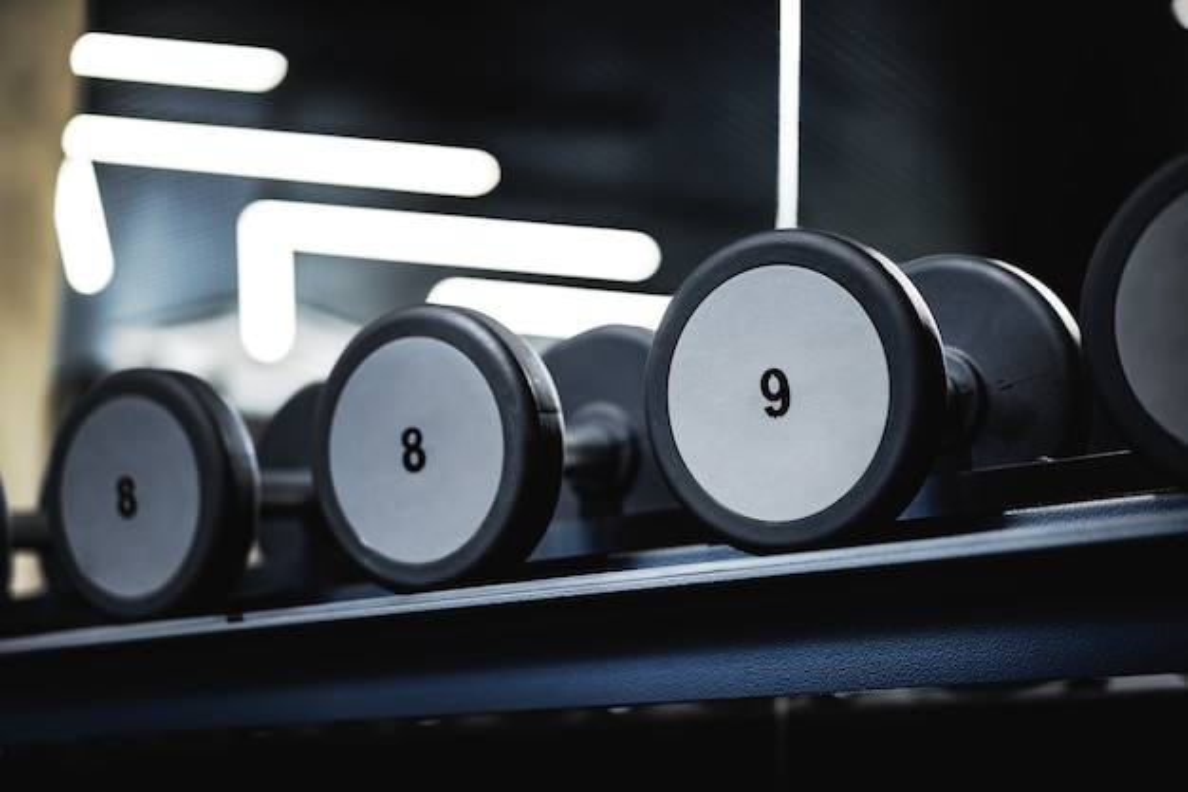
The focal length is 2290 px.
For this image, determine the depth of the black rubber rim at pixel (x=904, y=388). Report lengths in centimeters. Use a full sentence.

The black rubber rim at pixel (x=904, y=388) appears at a camera distance of 104.3 cm.

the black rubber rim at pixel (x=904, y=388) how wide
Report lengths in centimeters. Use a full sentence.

The black rubber rim at pixel (x=904, y=388) has a width of 14.3 cm.

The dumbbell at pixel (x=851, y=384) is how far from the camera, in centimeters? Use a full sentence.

The range from the camera to the dumbbell at pixel (x=851, y=384) is 105.6 cm.

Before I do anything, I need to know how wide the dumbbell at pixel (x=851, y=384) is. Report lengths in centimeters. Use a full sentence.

The physical width of the dumbbell at pixel (x=851, y=384) comes out to 14.2 cm.

